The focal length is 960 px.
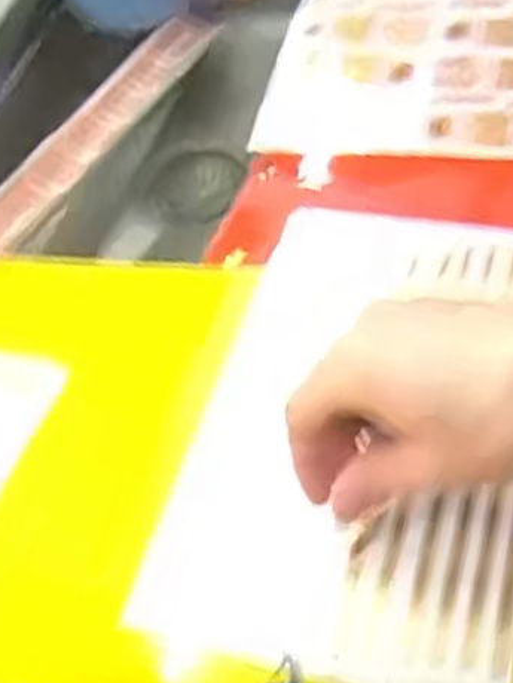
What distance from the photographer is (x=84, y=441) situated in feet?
1.545

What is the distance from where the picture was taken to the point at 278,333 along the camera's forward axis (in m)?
0.491

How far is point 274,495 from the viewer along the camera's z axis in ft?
1.451

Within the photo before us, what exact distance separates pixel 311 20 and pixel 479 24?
0.110 meters

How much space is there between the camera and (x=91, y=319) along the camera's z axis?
0.508 meters

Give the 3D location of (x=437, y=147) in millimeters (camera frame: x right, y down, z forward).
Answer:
(106, -113, 568)

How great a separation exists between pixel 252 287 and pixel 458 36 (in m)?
0.250

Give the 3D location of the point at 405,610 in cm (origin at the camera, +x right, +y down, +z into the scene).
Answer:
(6.4, 11.5, 39.9)

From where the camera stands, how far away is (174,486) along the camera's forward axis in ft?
1.482

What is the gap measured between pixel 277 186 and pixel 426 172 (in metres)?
0.086

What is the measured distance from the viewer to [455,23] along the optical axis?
0.648 metres

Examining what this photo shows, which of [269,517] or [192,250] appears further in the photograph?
[192,250]

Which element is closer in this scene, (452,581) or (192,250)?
(452,581)

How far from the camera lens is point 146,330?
50.1 cm

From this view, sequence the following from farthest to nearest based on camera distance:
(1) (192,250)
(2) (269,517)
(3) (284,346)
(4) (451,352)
1. (1) (192,250)
2. (3) (284,346)
3. (2) (269,517)
4. (4) (451,352)

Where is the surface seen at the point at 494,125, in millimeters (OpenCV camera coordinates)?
(139, -125, 566)

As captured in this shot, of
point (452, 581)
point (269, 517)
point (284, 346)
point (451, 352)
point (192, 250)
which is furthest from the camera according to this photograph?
point (192, 250)

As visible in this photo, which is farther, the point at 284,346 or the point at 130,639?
the point at 284,346

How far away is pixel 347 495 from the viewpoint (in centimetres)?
37.5

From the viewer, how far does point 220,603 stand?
0.414 m

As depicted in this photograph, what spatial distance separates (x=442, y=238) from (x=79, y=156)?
31.7 cm

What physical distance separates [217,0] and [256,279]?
1.302ft

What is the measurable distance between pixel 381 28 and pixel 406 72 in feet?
0.148
